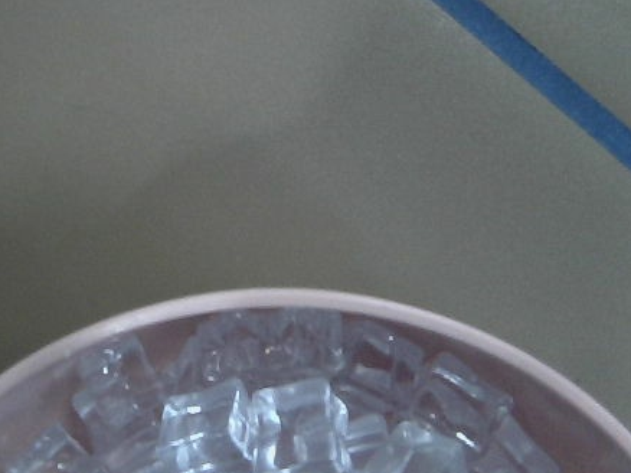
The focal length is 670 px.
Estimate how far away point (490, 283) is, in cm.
23.1
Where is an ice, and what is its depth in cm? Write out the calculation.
Position in the image: (300, 414)
Edge pixels: (256, 434), (346, 426)
Span in pixels = sqrt((346 - 256)**2 + (434 - 426)**2) = 90 px
True span ~ 2.5 cm
Depth = focal length * true span / span in pixels = 670 * 2.5 / 90 = 18.6 cm
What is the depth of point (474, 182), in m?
0.23
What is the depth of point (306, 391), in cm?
18.3
